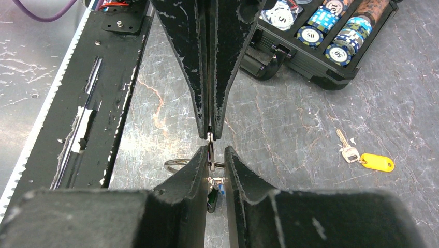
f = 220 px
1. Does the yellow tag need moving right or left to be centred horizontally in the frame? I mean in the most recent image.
Left
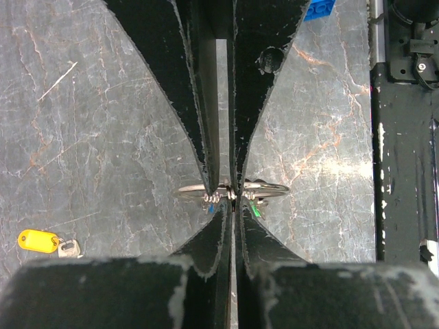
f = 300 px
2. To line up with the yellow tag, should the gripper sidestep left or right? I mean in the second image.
Left
